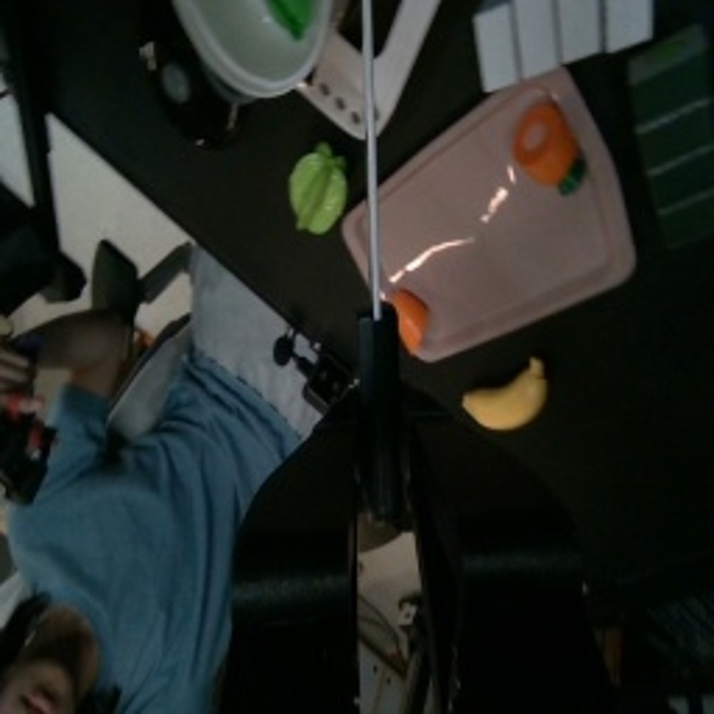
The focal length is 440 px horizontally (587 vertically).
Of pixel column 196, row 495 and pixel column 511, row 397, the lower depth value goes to pixel column 511, row 397.
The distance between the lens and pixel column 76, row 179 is 177.3 centimetres.
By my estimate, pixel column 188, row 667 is 72.0 centimetres from the camera.
